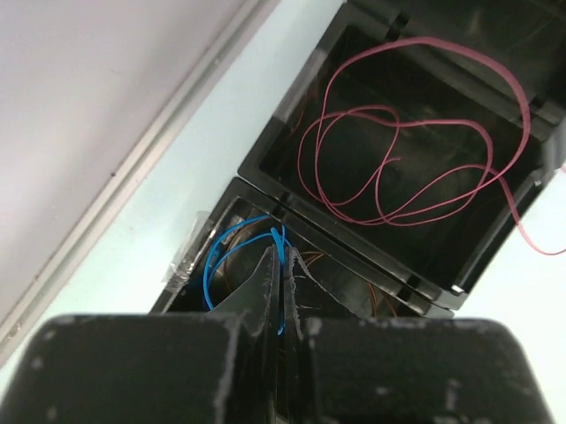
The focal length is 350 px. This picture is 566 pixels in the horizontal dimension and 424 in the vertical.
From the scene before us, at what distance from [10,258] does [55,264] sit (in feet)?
0.12

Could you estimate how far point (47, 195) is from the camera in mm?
288

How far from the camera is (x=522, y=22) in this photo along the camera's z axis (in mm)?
260

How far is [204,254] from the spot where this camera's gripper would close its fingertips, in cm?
8.6

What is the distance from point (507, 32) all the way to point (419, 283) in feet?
0.69

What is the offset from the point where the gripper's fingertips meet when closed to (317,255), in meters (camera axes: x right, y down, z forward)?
(0.027, 0.015, 0.131)

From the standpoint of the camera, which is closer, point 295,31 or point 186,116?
point 295,31

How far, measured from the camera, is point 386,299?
0.923ft

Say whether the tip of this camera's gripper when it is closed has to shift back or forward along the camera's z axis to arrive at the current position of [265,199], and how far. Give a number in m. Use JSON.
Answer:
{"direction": "forward", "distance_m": 0.060}

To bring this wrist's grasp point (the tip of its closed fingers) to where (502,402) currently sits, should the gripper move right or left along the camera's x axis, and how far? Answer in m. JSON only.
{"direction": "right", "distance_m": 0.021}

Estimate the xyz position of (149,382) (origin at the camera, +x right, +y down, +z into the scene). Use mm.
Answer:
(-12, 15, 31)

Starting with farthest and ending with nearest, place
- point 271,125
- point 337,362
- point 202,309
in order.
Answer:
point 202,309 → point 271,125 → point 337,362

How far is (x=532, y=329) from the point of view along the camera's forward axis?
0.28 m

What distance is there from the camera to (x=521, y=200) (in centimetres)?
23.1

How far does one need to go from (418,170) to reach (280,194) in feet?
0.42

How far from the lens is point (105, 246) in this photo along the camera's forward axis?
0.999ft

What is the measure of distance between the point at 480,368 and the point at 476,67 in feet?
0.68

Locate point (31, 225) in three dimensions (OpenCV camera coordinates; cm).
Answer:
(-22.1, 0.9, 29.7)

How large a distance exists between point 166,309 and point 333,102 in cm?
19.5

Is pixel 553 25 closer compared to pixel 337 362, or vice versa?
pixel 337 362

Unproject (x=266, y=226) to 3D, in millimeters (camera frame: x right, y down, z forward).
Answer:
(-16, 10, 283)

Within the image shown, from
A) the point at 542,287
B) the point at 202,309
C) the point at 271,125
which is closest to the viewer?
the point at 271,125

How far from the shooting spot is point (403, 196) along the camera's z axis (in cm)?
27.6

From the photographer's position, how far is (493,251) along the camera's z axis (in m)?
0.23

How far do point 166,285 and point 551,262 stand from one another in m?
0.29

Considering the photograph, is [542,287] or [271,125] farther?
[542,287]

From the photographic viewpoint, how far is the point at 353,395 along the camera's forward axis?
0.099 ft
